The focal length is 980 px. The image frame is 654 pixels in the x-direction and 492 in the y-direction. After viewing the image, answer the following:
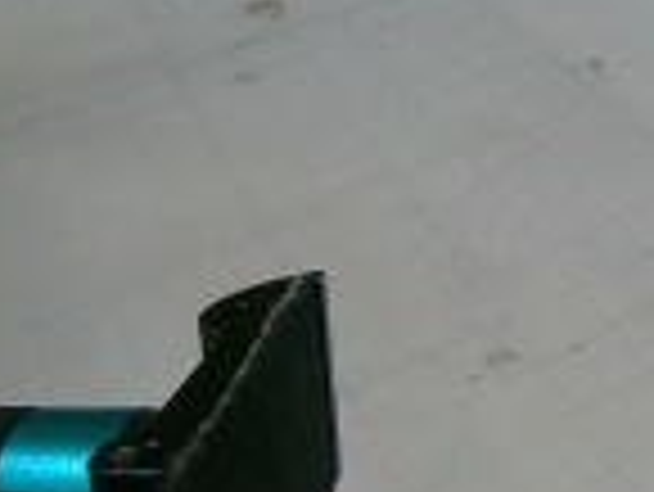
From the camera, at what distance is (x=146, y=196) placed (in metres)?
0.355

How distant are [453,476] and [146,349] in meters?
0.104

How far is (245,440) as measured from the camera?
0.085 meters

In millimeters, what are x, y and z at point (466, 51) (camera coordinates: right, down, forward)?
(55, -75, 381)

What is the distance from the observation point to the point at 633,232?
11.08 inches

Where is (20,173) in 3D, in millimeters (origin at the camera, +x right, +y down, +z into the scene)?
(-106, -25, 385)

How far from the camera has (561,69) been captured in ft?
1.171

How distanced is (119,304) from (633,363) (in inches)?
6.15

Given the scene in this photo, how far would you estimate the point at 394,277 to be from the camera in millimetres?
293

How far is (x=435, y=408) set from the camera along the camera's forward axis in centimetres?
25.1

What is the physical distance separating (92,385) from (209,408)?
0.218m

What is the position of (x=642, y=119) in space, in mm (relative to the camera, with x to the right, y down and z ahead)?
(107, -43, 322)

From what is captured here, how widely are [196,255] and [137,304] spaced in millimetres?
25

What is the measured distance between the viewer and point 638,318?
0.257m

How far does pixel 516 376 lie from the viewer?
252mm

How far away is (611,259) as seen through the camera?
27.6 centimetres

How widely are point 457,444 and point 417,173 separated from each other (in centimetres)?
11.5
